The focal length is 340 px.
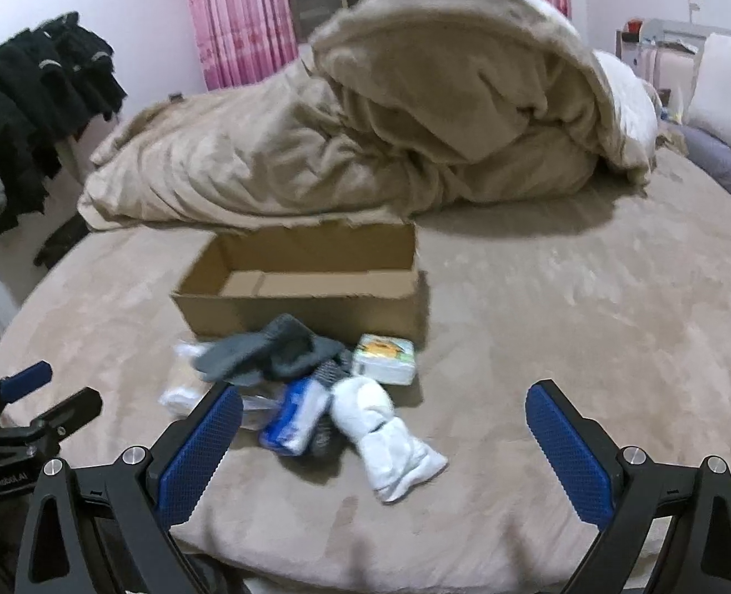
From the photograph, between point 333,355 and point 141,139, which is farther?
point 141,139

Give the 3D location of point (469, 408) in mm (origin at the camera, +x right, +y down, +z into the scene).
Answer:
(84, 92, 260)

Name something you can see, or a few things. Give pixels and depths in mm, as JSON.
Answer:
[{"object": "tissue pack", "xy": [385, 358], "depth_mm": 253}, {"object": "rumpled beige duvet", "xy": [379, 130], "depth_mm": 434}, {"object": "blue-and-white packet", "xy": [296, 417], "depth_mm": 216}]

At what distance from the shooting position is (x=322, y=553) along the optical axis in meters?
0.201

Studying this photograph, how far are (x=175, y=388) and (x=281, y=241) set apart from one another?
0.210 m

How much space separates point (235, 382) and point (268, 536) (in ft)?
0.421

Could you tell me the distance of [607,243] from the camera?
0.394 metres

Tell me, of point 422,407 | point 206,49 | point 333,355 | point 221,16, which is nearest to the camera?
point 422,407

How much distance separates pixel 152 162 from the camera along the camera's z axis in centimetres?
57.7

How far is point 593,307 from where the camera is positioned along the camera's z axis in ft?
1.028

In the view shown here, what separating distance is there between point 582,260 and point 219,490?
47.6 cm

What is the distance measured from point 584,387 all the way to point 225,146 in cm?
60.5

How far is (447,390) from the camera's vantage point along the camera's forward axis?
0.277 m

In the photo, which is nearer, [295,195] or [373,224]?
[373,224]

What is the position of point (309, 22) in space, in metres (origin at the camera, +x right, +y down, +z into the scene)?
(-0.499, -2.239, 2.121)

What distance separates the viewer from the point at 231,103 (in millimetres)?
684

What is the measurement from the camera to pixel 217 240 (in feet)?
1.318

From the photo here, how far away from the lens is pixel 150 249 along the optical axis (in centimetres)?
55.6
